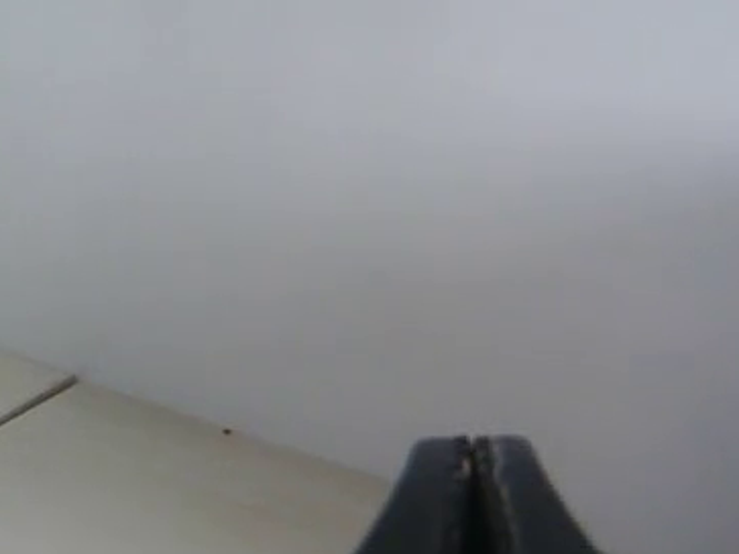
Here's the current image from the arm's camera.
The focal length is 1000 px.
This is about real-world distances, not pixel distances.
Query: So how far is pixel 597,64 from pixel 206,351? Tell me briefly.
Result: Around 35.5 centimeters, point to point.
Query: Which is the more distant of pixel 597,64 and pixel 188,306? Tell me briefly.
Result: Pixel 188,306, by depth.
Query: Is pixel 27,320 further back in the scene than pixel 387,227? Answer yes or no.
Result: yes
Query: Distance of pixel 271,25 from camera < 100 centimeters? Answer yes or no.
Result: yes
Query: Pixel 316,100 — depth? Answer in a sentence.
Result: That's 67.5 centimeters.
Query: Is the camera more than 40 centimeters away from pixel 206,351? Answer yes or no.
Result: yes
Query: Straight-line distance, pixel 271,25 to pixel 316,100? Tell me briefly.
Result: roughly 5.7 centimeters
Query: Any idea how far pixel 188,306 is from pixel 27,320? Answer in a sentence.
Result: They're about 13.7 centimeters apart.
